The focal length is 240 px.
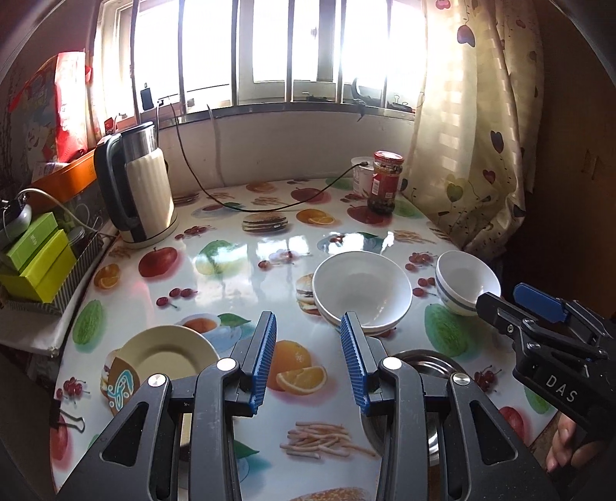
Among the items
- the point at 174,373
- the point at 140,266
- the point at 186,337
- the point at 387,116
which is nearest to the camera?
the point at 174,373

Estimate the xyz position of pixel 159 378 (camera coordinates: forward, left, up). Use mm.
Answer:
(64, 52, -43)

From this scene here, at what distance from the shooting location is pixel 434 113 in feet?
1.56

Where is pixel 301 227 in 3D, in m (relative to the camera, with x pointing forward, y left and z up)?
(0.467, 0.010, 0.062)

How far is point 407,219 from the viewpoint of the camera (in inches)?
20.05

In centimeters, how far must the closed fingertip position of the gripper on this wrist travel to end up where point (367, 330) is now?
10.5

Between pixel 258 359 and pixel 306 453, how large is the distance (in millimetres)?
176

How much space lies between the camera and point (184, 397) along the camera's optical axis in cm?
6.1

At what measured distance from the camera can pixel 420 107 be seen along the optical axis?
1.626ft

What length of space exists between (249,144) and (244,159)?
4.4 cm

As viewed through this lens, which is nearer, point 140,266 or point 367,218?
point 140,266

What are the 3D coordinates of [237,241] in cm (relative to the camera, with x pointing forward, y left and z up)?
(42.5, 12.7, 3.2)

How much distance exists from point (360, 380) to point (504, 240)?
0.71 metres

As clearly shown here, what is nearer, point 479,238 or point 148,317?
point 148,317

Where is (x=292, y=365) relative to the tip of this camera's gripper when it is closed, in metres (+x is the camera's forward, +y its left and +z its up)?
(0.120, 0.016, -0.088)

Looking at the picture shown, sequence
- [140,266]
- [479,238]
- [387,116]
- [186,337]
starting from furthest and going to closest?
1. [387,116]
2. [479,238]
3. [140,266]
4. [186,337]

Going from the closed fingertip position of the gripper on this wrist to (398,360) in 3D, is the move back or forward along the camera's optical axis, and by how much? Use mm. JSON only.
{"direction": "back", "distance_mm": 55}

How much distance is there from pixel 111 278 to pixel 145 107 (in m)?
0.47

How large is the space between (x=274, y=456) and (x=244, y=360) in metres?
0.18

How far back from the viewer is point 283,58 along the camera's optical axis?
1.492ft

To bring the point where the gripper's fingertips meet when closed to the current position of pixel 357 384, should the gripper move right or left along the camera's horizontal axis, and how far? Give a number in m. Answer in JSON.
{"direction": "right", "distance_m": 0.019}

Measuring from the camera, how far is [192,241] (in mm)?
424

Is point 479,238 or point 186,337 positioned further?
point 479,238

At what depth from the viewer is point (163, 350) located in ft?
0.74

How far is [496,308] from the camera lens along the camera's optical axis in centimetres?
11.8

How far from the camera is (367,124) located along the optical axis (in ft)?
1.95

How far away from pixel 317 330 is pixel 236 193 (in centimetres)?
44.5
